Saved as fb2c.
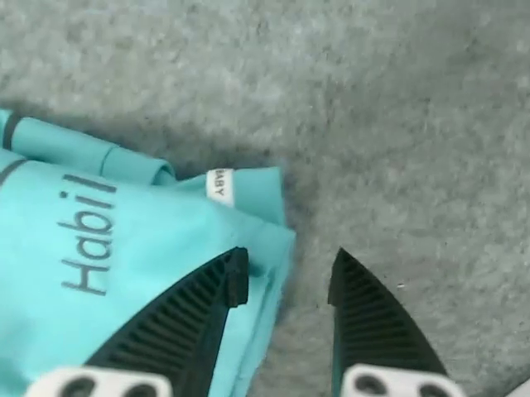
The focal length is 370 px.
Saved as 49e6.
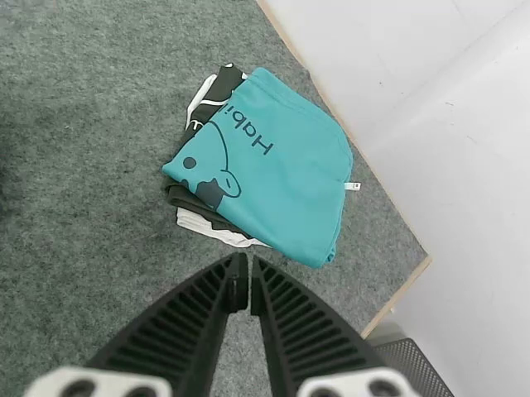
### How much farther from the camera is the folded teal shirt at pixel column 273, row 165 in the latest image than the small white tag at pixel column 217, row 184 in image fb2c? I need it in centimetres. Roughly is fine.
18 centimetres.

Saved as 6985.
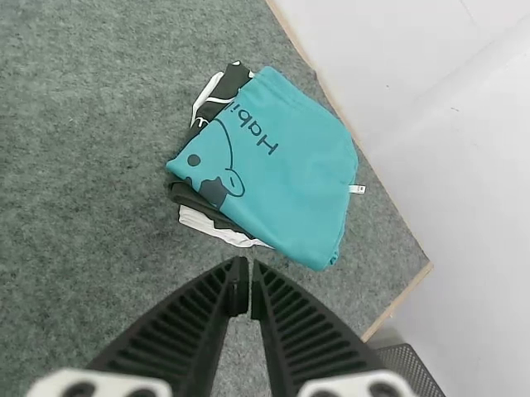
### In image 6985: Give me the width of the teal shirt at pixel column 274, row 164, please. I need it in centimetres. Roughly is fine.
14 centimetres.

